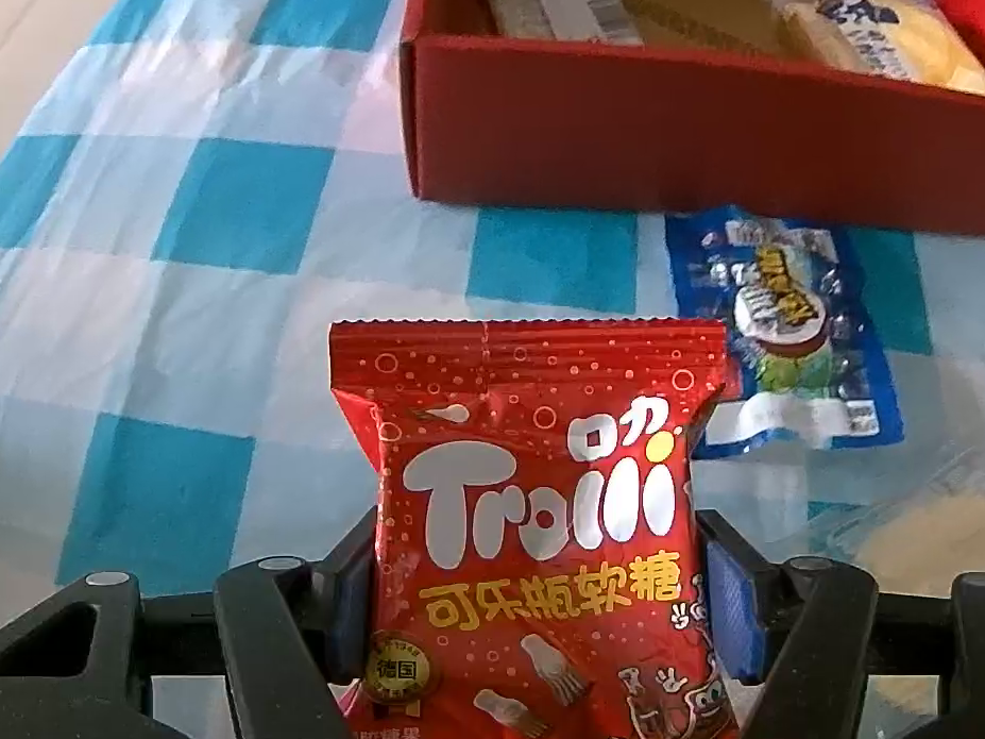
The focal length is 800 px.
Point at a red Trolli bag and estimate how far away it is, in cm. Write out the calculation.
Location: (538, 554)
Edge pixels: (376, 546), (696, 541)
Apparent size = sqrt((696 - 376)**2 + (546 - 541)**2) = 320 px
Physical size ~ 5.3 cm
Distance = focal length * physical size / apparent size = 800 * 5.3 / 320 = 13.2 cm
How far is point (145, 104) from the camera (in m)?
0.279
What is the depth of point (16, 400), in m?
0.218
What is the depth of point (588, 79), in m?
0.219
